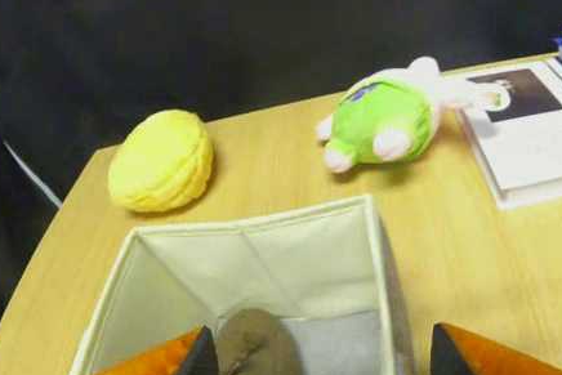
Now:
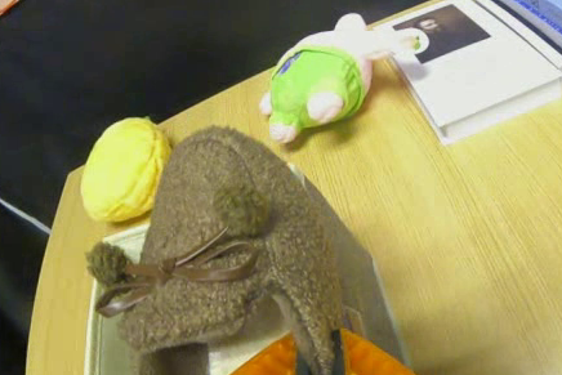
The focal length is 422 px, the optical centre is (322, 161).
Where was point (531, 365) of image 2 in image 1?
out of view
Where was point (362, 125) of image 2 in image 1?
[419, 172]
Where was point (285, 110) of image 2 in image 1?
[346, 139]
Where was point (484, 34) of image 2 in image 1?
[557, 104]
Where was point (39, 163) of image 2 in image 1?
[68, 132]
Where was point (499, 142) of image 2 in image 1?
[554, 214]
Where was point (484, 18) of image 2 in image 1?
[559, 89]
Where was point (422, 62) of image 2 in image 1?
[492, 121]
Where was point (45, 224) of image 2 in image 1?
[57, 196]
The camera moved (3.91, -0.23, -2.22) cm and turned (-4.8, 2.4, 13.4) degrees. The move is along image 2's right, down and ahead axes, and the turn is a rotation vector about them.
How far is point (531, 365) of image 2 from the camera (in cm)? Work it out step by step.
Same point in image 1: out of view, so can't triangulate
Depth ≈ 26.9 cm
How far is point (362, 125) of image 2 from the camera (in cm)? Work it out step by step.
Same point in image 1: (419, 172)
Lens distortion: small
Without the rotation = (419, 172) rotated by (4.8, -2.4, -13.4) degrees = (397, 116)
Parallax in x = 397 - 362 = 35 px
Pixels from centre = 397 - 322 = 75 px
Depth = (focal length * move right - pixels from centre * move ahead) / parallax = (422 * 3.91 - 75 * (-2.22)) / 35 = (1650.02 - (-166.5)) / 35 = 1816.52 / 35 = 51.9 cm
